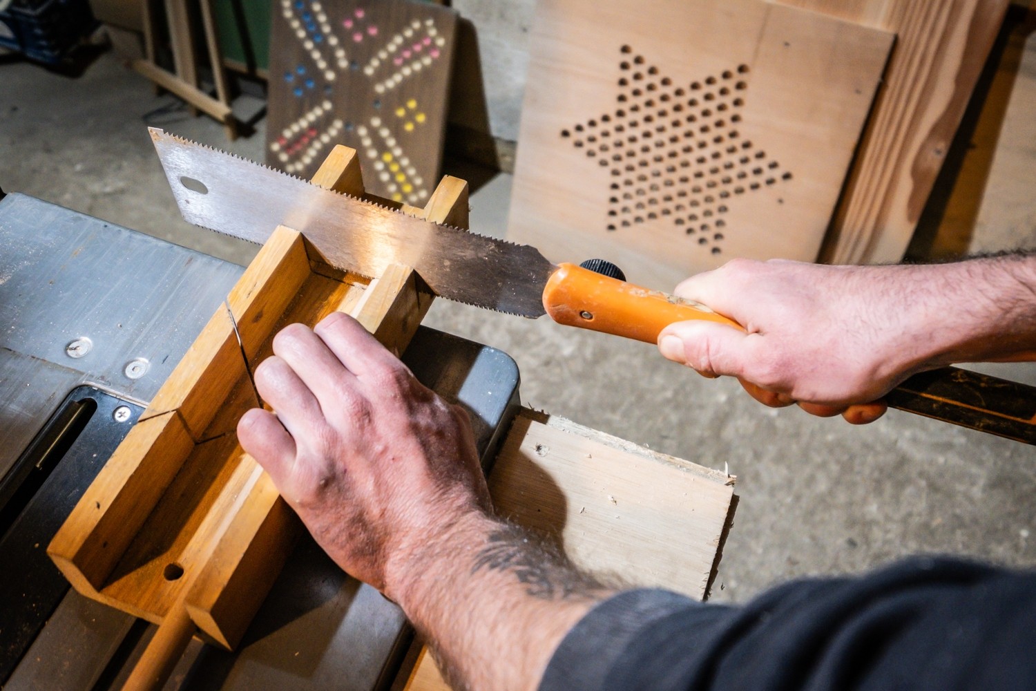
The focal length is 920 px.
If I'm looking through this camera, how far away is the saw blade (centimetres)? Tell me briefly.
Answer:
55.0 cm.
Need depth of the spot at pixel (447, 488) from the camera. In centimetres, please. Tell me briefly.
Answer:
47.2 cm.
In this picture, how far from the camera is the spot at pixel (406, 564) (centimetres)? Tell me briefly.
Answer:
Estimated at 45.7 cm.
